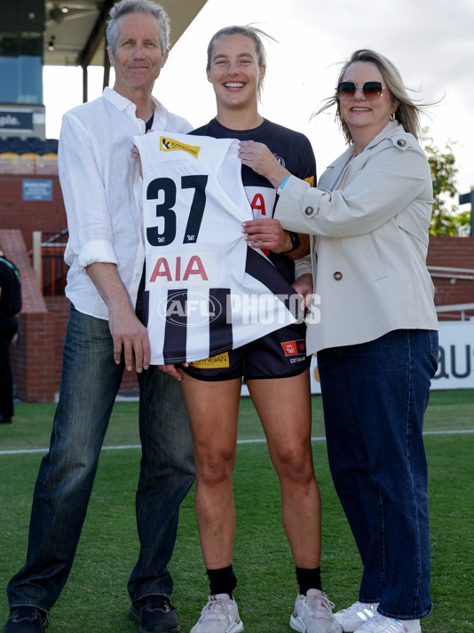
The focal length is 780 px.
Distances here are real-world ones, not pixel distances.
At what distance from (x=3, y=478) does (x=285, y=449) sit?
3.49 meters

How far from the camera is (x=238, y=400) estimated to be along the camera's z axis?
2.73 m

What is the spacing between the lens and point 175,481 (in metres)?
2.88

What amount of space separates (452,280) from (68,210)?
595 inches

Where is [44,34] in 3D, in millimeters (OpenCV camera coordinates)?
(-6812, -10005, 27749)

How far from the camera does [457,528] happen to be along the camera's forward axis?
4.05 meters

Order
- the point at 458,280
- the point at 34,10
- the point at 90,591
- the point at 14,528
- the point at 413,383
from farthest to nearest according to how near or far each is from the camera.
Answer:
the point at 34,10, the point at 458,280, the point at 14,528, the point at 90,591, the point at 413,383

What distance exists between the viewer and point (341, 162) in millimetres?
2899

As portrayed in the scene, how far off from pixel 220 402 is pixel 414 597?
901mm

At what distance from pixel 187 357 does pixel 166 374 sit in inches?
12.7

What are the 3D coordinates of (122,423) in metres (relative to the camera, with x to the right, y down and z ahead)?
(-1.24, 1.16, 8.48)

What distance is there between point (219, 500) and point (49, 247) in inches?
517

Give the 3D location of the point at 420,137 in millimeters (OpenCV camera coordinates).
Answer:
(677, -662, 2887)

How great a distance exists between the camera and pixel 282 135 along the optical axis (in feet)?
9.15

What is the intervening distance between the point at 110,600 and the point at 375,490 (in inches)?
45.9

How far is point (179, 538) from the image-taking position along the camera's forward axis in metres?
3.99

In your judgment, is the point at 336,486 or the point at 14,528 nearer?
the point at 336,486

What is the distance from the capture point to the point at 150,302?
261cm

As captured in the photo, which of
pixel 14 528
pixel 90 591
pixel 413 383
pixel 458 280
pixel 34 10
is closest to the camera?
pixel 413 383

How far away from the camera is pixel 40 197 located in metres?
17.5

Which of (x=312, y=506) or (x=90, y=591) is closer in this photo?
(x=312, y=506)

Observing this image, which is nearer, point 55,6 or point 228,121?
point 228,121

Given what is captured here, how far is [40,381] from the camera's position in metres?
11.0
